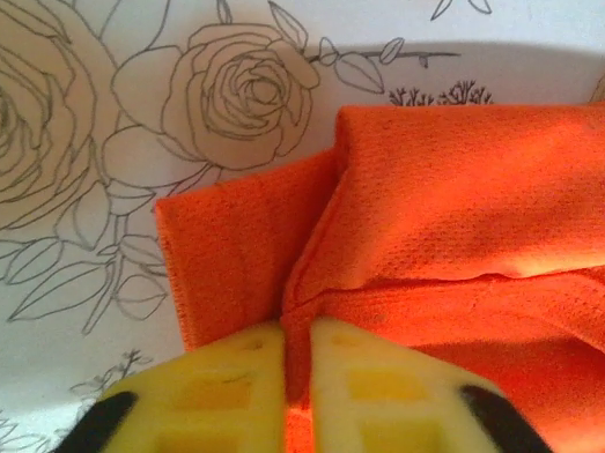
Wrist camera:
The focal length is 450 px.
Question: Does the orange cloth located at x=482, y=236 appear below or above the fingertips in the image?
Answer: above

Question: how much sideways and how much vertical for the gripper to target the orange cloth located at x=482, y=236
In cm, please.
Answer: 3.7 cm to the right, 2.1 cm up

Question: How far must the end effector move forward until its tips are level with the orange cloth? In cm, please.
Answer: 0.7 cm

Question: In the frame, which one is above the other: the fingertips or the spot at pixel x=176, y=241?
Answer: the spot at pixel x=176, y=241

